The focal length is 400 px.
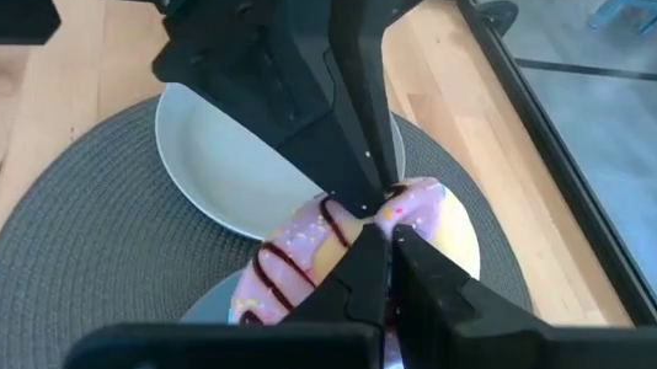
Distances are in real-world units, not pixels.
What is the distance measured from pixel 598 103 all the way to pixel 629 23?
49.36 inches

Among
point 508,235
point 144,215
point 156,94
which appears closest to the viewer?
point 144,215

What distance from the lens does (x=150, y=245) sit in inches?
10.06

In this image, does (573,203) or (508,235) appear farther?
(573,203)

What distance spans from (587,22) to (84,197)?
3572 millimetres

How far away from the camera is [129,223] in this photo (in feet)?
0.85

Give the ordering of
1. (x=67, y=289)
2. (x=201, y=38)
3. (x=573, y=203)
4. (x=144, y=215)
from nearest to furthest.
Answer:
(x=201, y=38) < (x=67, y=289) < (x=144, y=215) < (x=573, y=203)

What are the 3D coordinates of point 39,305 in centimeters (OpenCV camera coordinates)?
(-15.7, 6.6, 22.1)

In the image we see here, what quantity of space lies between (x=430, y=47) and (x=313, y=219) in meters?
0.42

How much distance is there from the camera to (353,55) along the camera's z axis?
0.13 metres

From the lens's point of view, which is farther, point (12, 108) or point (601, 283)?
point (601, 283)

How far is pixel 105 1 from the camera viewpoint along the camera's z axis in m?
0.36

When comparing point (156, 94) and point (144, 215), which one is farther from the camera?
point (156, 94)

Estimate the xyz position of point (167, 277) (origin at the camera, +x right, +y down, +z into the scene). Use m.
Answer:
(-0.099, 0.058, 0.249)

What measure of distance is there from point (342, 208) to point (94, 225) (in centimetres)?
19.3

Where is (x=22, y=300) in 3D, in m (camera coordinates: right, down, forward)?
(-0.166, 0.063, 0.220)

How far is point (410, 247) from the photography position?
0.09 m

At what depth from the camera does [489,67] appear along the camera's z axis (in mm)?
503

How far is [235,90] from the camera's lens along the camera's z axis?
125 mm

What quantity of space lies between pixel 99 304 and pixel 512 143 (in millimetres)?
408

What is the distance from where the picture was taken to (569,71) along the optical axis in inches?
96.80

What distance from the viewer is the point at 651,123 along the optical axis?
242.4cm

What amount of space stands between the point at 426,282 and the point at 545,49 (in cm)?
288.3
